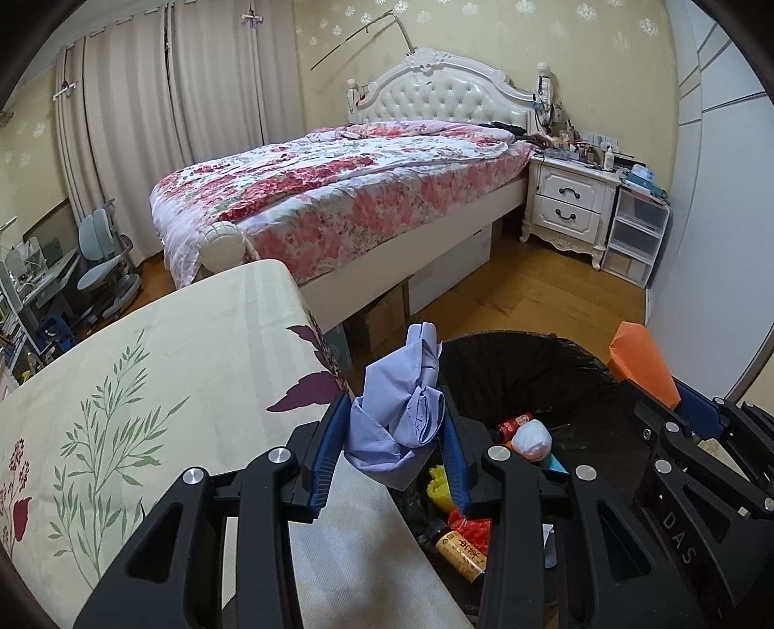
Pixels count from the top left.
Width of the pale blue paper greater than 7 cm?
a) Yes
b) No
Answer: b
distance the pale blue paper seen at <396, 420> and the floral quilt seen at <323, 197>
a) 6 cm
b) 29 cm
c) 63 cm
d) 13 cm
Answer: c
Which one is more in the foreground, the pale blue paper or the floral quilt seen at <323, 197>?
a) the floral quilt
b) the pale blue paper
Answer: b
